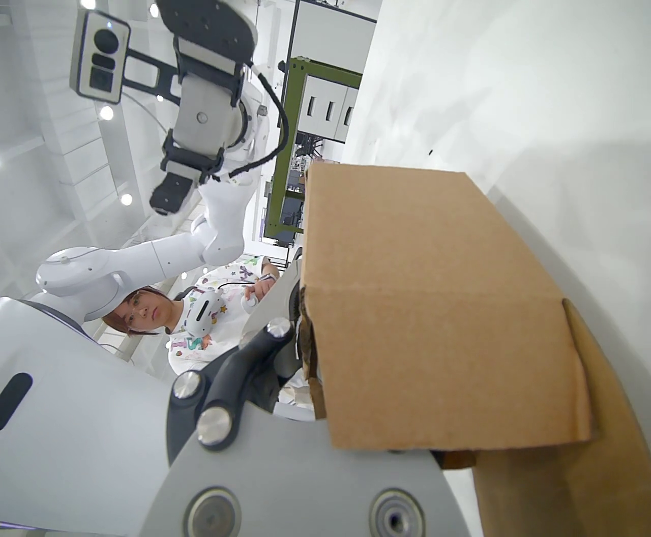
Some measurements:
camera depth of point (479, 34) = 6 in
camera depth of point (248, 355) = 3 in
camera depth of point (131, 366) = 15 in
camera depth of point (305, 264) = 3 in
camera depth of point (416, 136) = 9 in
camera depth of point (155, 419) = 13 in
